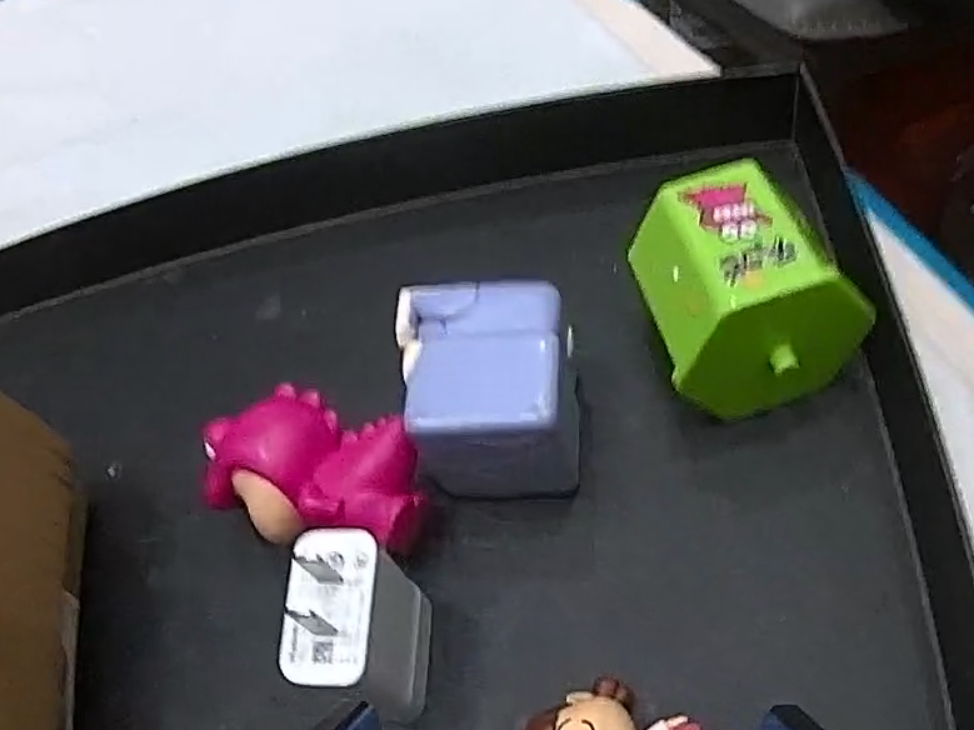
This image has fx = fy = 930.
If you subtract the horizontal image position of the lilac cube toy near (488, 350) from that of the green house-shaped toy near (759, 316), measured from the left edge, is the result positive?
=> Yes
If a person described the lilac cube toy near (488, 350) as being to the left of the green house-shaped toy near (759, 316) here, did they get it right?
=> Yes
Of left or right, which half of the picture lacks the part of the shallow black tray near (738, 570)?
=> Left
